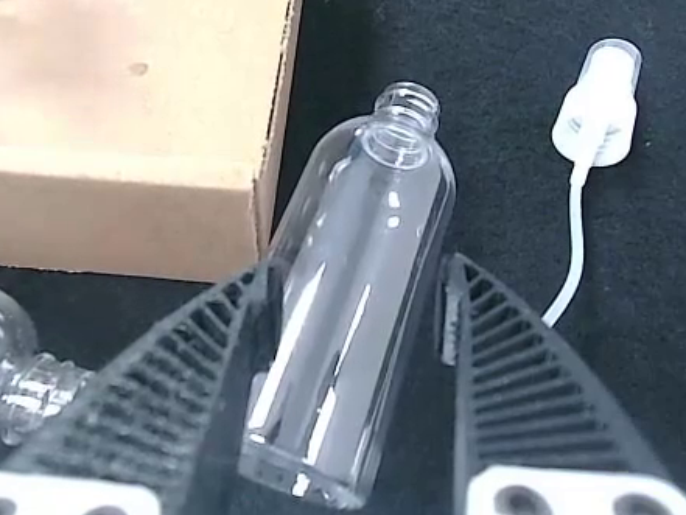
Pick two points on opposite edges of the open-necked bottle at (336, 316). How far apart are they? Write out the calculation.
Actual size ≈ 11.0 cm
Endpoints: (284, 493), (407, 83)
Size in pixels = √((407 − 284)² + (493 − 83)²) = 428 px
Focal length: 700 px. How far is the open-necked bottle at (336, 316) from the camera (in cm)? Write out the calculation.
Distance = focal length × actual size / size in pixels = 700 × 11.0 / 428 = 18.0 cm
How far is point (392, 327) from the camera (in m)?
0.161
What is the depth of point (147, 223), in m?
0.166
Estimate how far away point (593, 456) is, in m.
0.088
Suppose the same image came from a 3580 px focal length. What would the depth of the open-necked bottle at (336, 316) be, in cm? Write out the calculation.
Distance = focal length × actual size / size in pixels = 3580 × 11.0 / 428 = 92.0 cm
